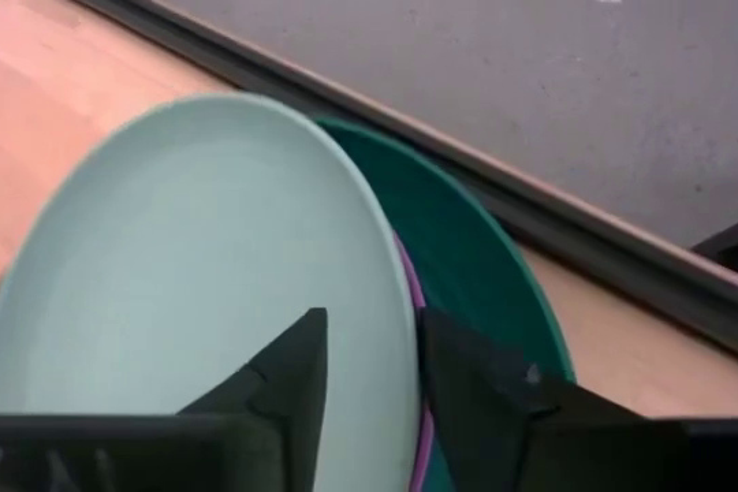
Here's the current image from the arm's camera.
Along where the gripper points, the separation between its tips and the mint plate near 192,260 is 7 cm.
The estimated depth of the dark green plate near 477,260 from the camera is 17 cm.
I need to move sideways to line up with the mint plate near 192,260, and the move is 7 cm left.
